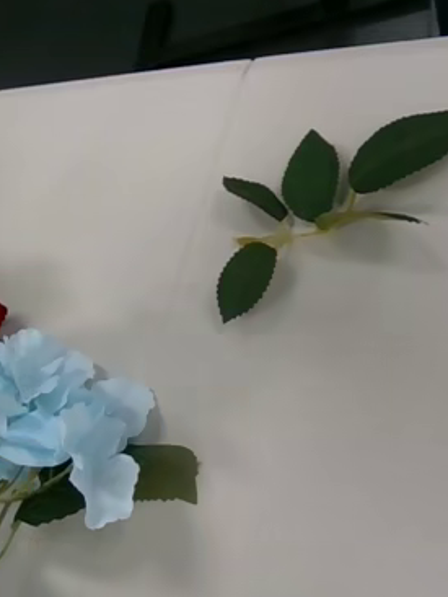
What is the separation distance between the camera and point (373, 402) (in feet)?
0.938

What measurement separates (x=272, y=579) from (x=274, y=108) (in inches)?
10.18

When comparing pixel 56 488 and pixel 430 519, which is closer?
pixel 430 519

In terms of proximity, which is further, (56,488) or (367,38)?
(367,38)

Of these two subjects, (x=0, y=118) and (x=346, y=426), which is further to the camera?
(x=0, y=118)

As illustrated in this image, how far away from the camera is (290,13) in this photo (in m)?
1.426

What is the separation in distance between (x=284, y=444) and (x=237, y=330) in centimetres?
6.7

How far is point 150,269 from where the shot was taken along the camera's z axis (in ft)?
1.238

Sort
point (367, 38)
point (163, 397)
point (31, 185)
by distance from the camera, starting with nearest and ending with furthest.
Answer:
point (163, 397), point (31, 185), point (367, 38)

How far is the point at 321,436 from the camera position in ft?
0.952

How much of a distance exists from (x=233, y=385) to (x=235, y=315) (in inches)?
1.39

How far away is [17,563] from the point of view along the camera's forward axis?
1.111 feet

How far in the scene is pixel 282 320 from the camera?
1.062 feet

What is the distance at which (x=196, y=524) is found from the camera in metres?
0.300

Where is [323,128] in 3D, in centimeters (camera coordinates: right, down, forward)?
(5.5, -9.4, 36.1)

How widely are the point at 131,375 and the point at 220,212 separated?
105 mm

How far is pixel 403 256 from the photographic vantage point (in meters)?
0.308

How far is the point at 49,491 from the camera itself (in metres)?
0.297

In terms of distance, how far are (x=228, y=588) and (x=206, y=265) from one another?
0.554 feet

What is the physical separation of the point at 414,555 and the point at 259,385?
0.345 ft

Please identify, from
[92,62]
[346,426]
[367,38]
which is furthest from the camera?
[92,62]

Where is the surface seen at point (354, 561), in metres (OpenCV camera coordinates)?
(0.055, 0.110, 0.262)

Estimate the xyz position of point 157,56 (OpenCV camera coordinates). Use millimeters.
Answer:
(-163, -587, 1588)
